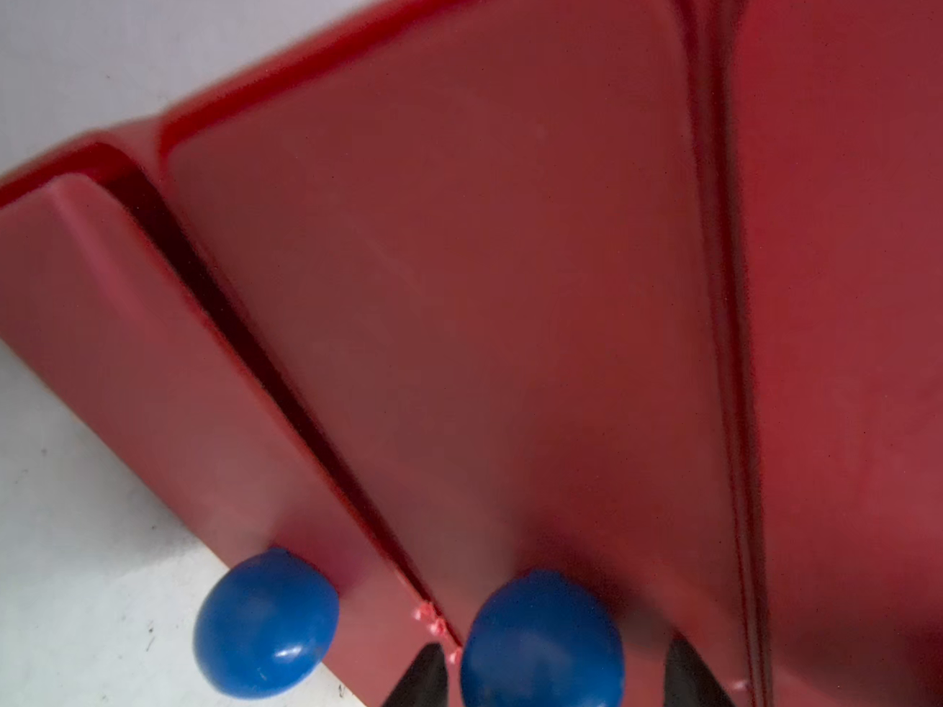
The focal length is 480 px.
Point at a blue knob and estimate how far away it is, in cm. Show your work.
Location: (271, 609)
Endpoints: (218, 581), (309, 672)
Span in the image = √((309 − 218)² + (672 − 581)²) = 129 px
True span ≈ 2.9 cm
Distance from the camera = focal length × true span ÷ span in the image = 480 × 2.9 ÷ 129 = 10.8 cm
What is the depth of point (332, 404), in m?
0.083
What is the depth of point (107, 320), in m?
0.083
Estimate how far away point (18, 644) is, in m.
0.107
